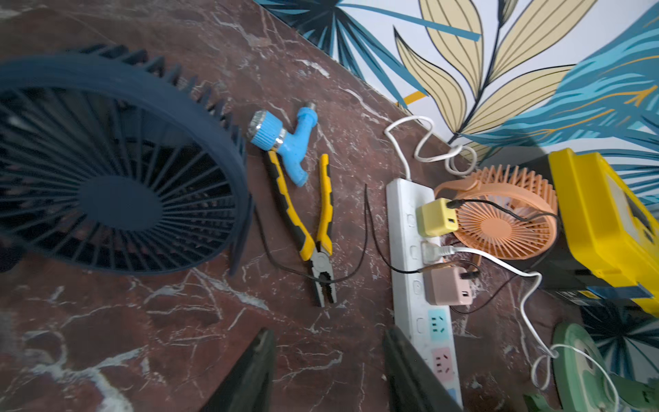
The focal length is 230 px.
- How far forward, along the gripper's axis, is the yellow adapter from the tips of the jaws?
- ~204 millimetres.
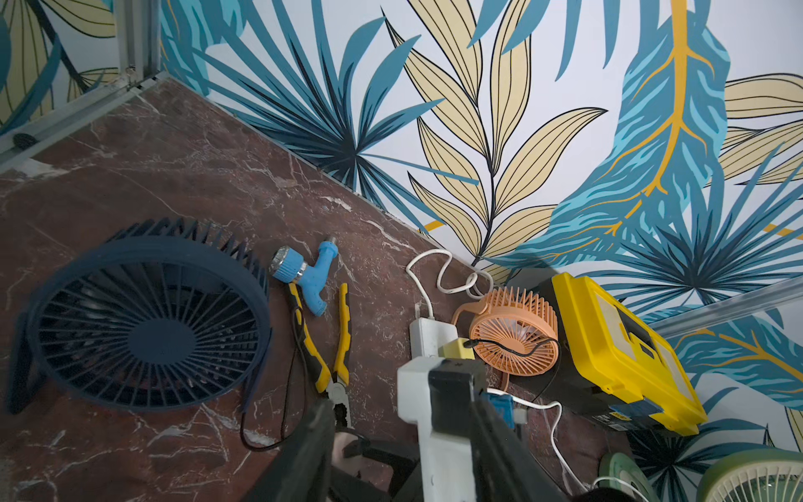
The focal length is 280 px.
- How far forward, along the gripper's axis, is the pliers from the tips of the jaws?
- ~156 millimetres.
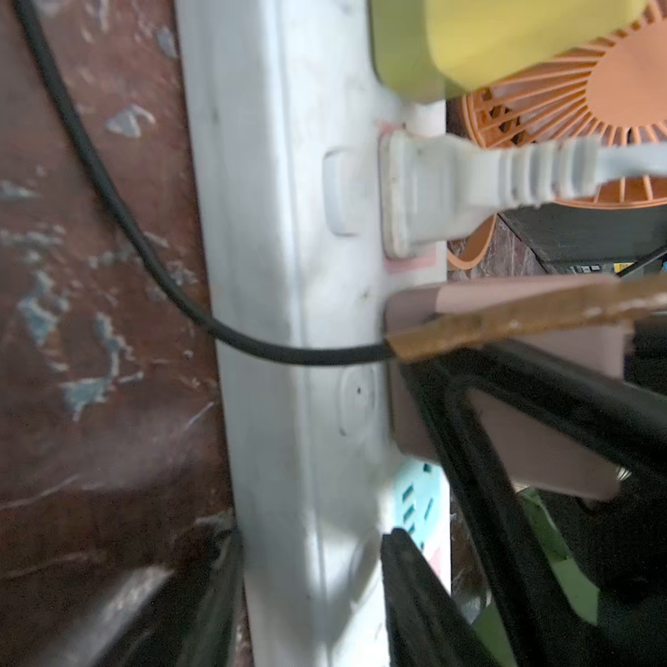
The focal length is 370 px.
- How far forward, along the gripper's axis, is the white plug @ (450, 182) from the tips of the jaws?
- ~24 millimetres.
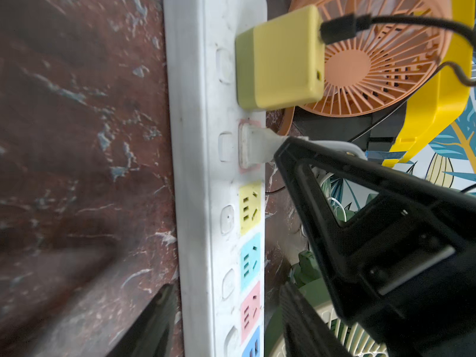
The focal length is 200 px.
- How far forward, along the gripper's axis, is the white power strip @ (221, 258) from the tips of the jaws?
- ~27 millimetres.
